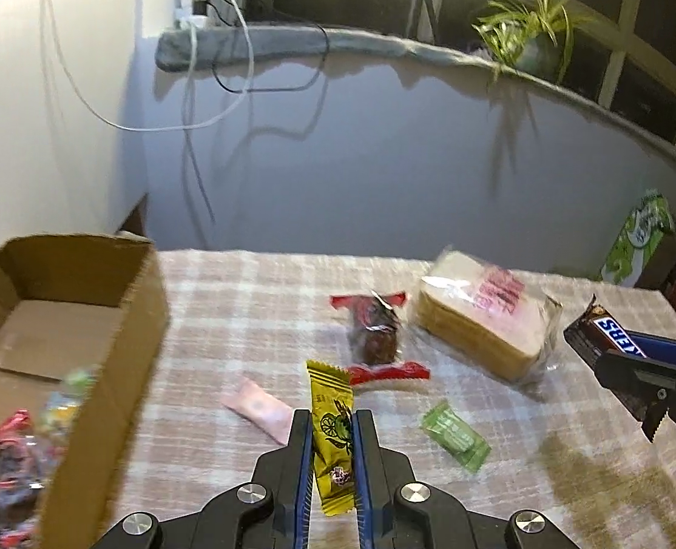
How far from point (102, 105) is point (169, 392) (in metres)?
0.488

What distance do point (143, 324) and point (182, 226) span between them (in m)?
0.604

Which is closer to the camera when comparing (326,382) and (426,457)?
(326,382)

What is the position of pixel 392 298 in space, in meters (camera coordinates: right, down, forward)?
(0.039, 0.017, 0.265)

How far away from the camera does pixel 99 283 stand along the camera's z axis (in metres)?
0.239

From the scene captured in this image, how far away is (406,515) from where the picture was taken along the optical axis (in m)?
0.065

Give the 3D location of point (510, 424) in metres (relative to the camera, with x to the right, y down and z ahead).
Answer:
(0.117, 0.097, 0.216)

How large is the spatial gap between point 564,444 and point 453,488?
0.096 metres

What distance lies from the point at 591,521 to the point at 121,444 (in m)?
0.292

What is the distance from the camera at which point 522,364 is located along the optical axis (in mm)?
233

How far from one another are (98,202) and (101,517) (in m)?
0.495

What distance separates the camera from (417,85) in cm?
60.2

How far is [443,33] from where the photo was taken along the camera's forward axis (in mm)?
1108

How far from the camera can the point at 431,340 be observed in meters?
0.268

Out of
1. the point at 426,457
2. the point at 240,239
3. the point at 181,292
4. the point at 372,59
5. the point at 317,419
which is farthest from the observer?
the point at 240,239

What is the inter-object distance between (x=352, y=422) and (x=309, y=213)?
0.671m

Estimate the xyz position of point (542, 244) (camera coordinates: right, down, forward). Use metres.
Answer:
(0.494, -0.087, 0.815)

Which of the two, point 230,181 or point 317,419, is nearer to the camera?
point 317,419

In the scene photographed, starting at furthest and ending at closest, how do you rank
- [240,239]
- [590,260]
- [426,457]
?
[590,260] > [240,239] > [426,457]

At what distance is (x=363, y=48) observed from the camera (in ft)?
1.818

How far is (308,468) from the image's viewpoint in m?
0.081

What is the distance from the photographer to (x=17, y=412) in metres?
0.155

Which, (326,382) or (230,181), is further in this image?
(230,181)
